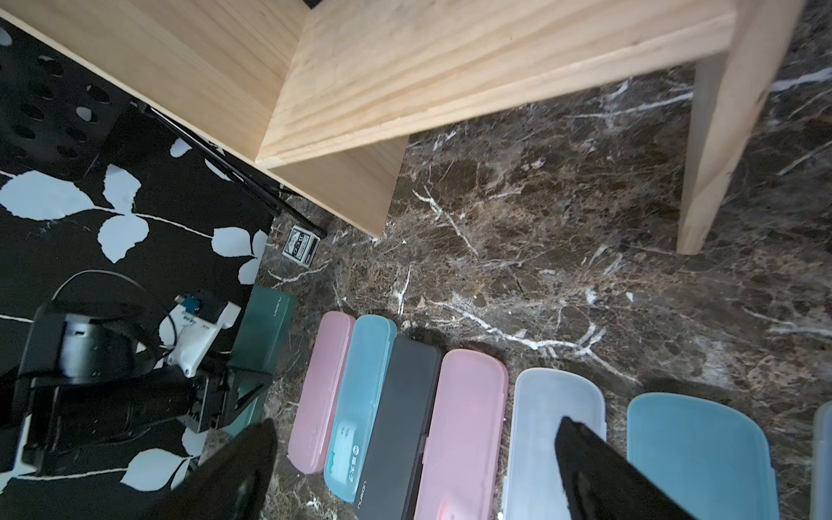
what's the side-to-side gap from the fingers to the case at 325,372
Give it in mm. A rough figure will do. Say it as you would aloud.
one hundred thirty-eight millimetres to the left

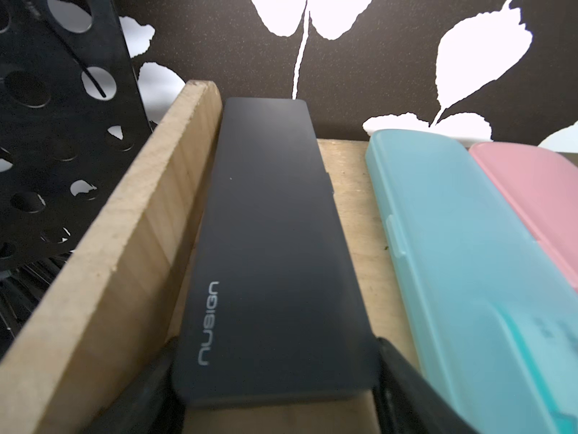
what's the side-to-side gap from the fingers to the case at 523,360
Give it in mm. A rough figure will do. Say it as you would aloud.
eighty-seven millimetres to the right

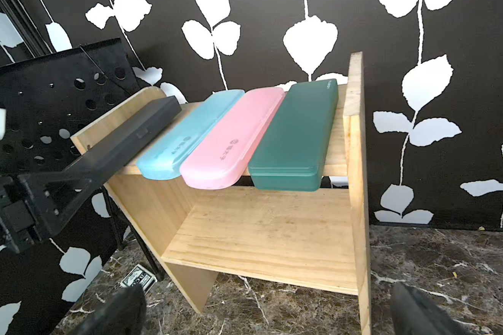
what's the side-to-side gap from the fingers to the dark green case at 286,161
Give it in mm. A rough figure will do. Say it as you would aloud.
nineteen millimetres to the right

